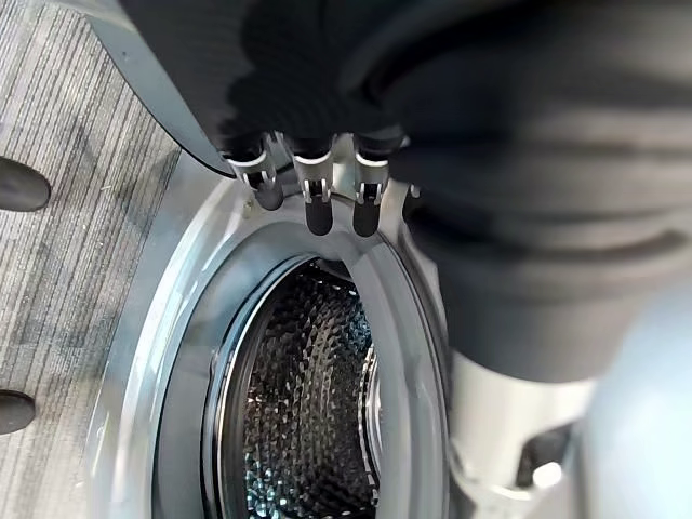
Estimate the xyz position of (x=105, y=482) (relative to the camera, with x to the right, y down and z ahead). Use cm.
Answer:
(-29.6, 24.2, 40.1)

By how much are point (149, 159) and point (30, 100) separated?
0.482 ft

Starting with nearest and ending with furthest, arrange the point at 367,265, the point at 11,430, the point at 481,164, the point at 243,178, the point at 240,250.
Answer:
the point at 481,164, the point at 243,178, the point at 367,265, the point at 240,250, the point at 11,430

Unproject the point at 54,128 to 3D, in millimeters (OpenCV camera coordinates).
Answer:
(-403, -204, 453)

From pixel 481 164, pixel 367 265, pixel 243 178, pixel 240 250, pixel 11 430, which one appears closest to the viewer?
pixel 481 164

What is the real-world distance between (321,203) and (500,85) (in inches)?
5.28

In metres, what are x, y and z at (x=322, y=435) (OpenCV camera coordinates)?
(-0.055, 0.275, 0.597)

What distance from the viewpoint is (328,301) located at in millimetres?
498

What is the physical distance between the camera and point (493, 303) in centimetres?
7.2

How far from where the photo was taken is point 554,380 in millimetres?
77

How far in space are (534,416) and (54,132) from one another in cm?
62.6

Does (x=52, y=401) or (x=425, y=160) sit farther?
(x=52, y=401)

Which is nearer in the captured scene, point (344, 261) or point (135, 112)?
point (344, 261)

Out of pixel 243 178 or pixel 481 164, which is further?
pixel 243 178

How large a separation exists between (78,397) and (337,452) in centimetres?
43.4

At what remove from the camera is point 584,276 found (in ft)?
0.198

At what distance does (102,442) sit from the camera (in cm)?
43.4

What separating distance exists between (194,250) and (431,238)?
1.258 feet

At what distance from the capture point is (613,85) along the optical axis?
4.2 centimetres

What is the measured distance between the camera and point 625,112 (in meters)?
0.044

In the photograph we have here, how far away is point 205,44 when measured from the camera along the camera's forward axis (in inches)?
2.41

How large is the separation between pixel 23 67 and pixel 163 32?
57.5 cm

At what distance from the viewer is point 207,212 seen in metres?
0.395
